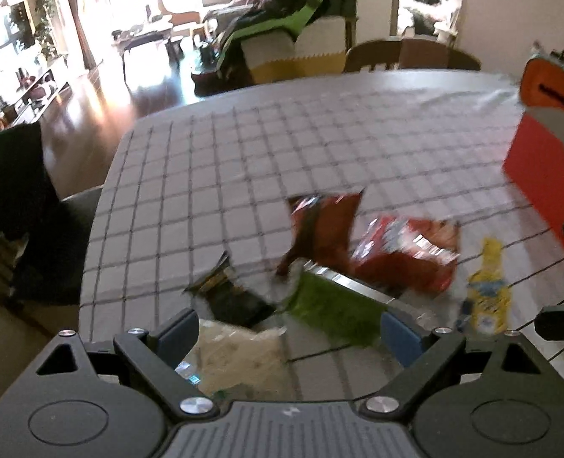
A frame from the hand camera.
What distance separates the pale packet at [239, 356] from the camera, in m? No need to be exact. Roughly 0.21 metres.
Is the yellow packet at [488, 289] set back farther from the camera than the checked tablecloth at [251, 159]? no
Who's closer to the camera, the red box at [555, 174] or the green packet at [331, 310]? The closer one is the green packet.
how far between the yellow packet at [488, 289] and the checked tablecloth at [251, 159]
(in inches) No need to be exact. 13 inches or so.
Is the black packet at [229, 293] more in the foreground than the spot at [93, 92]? yes
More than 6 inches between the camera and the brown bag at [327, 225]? yes
